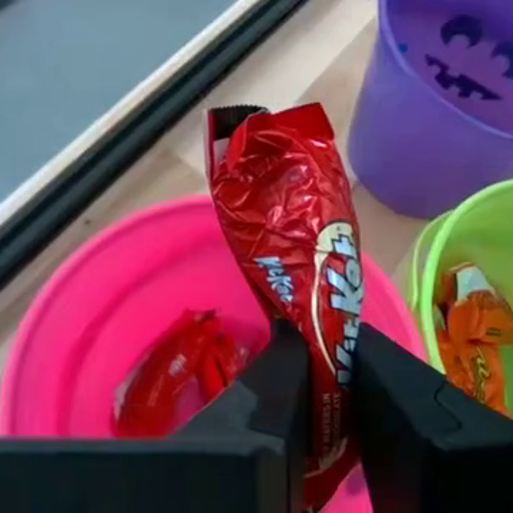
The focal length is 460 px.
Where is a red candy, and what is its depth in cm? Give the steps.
Pixel: (275, 168)
Edge pixels: (256, 108), (357, 448)
Span in pixels = sqrt((357 - 256)**2 + (448 - 108)**2) = 355 px
Physical span ~ 7.5 cm
Depth = focal length * physical span / span in pixels = 460 * 7.5 / 355 = 9.7 cm
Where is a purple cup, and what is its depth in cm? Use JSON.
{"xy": [495, 80], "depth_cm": 33.7}
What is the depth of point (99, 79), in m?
1.337
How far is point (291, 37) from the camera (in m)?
0.377
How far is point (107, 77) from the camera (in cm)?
134.4
